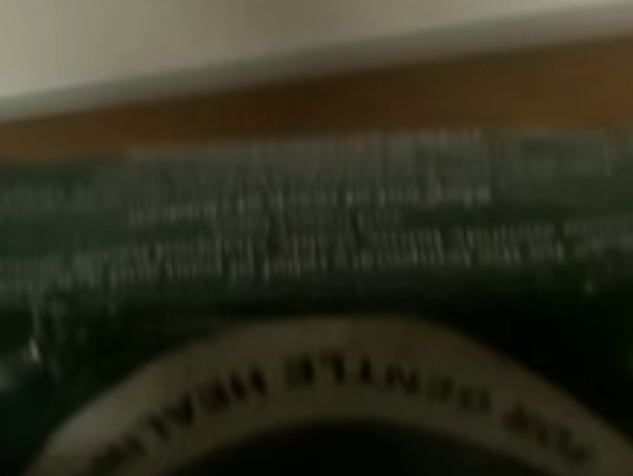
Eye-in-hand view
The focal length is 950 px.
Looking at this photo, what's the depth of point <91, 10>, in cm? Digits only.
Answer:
30.6
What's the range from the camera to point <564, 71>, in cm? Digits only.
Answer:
35.2
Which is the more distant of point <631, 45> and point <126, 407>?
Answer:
point <631, 45>
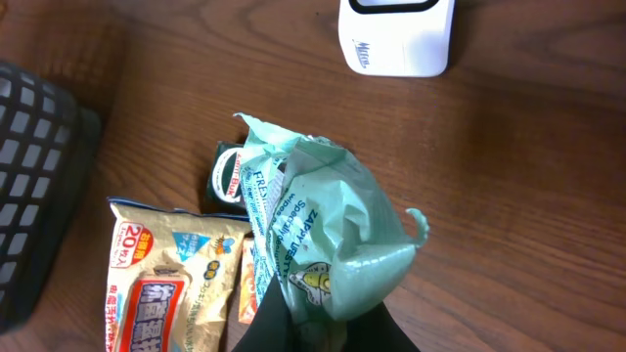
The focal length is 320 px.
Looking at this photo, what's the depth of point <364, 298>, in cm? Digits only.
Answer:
6.7
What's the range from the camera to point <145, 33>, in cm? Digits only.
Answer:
45.3
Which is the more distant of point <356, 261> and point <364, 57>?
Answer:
point <364, 57>
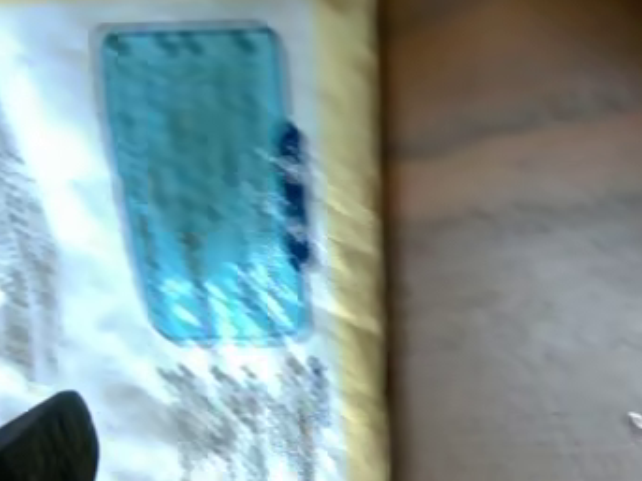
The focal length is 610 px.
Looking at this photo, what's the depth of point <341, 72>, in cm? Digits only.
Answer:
12.2
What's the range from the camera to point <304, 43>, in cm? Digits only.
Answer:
12.2
